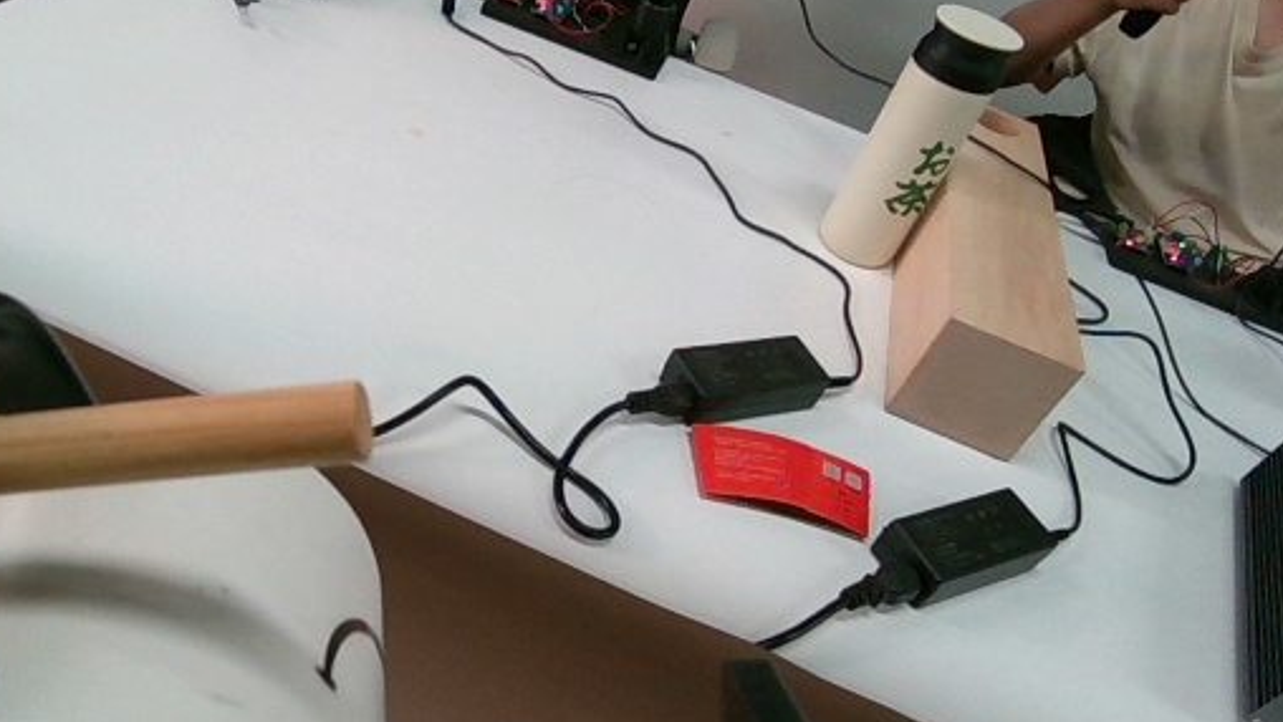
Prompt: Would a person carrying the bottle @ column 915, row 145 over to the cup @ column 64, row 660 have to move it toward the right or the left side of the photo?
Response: left

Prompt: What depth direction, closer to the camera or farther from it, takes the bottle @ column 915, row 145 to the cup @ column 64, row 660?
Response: closer

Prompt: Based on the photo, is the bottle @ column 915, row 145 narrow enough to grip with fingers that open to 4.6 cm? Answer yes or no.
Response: No.

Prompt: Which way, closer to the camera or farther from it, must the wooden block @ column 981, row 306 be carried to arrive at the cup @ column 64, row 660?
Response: closer

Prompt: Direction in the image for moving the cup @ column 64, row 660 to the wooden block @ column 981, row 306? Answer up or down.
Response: up

